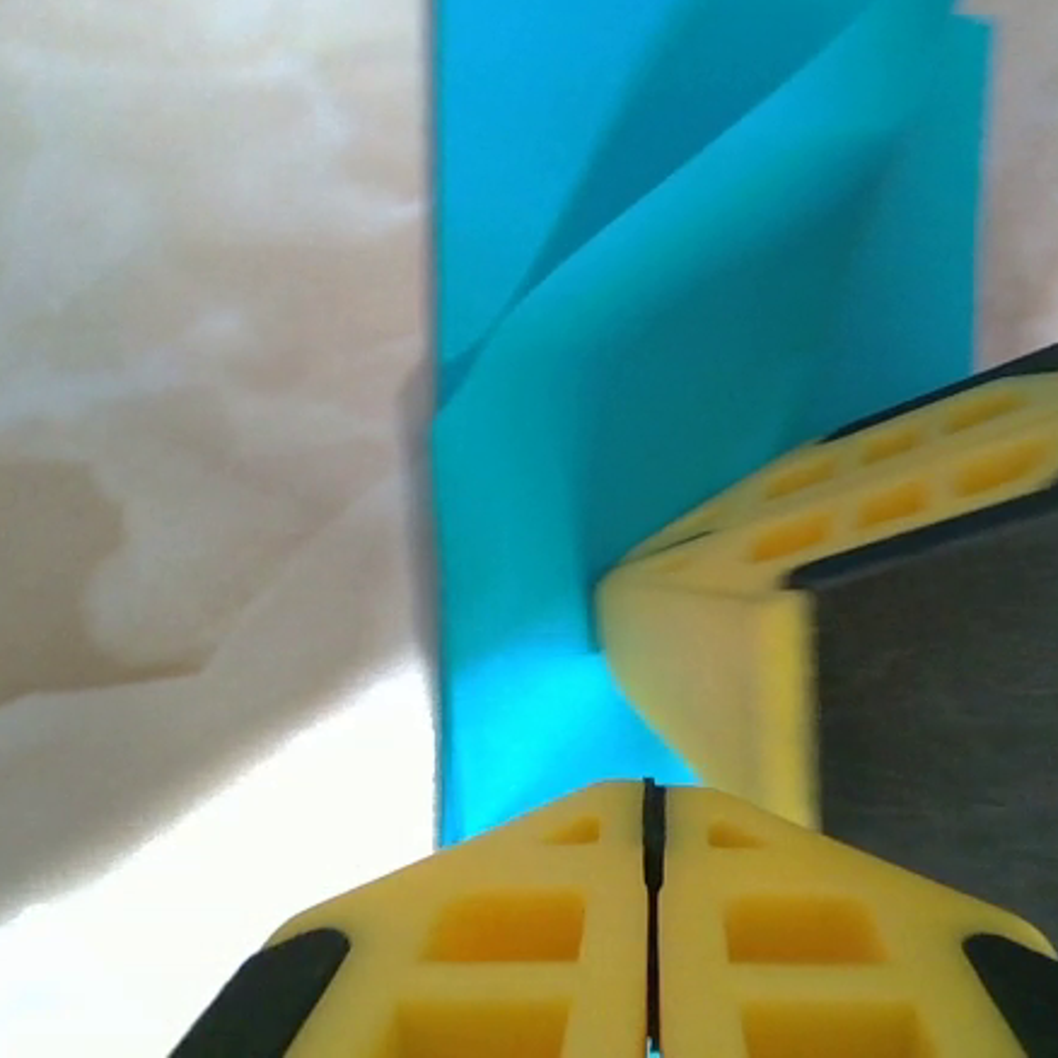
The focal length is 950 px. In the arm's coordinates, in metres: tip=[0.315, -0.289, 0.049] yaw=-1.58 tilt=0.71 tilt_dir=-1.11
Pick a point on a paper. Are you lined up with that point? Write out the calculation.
Paper: at (689, 262)
Going straight down, the gripper lands at: (496, 726)
Error right in the picture: about 0.028 m
Error up in the picture: about 0.058 m
Picture right, in the arm's axes = (cos(yaw), sin(yaw)) = (cos(-1.58), sin(-1.58)) = (-0.009, -1.000)
Picture up, in the arm's axes = (-sin(yaw), cos(yaw)) = (1.000, -0.009)
Move = error right * picture right + error up * picture up = 0.028 * (-0.009, -1.000) + 0.058 * (1.000, -0.009) = (0.058, -0.029) m
New position = tip + move = (0.315, -0.289) + (0.058, -0.029) = (0.373, -0.318) m
Distance to move = sqrt(0.058^2 + (-0.029)^2) = 0.065 m
Lined up (within 0.02 m)? 0.065 >= 0.02, so no
